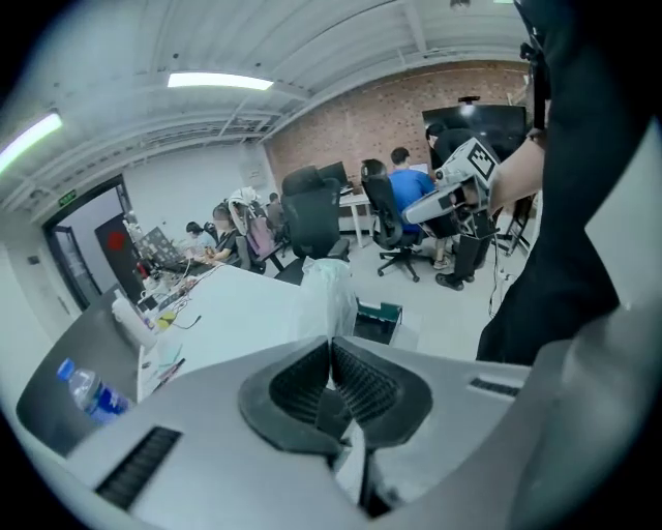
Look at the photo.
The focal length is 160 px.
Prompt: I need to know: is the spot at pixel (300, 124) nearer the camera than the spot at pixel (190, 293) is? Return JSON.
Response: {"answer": false}

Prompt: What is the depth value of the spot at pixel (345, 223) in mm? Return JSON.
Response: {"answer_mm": 2984}

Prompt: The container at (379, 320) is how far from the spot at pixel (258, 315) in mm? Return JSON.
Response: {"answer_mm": 321}

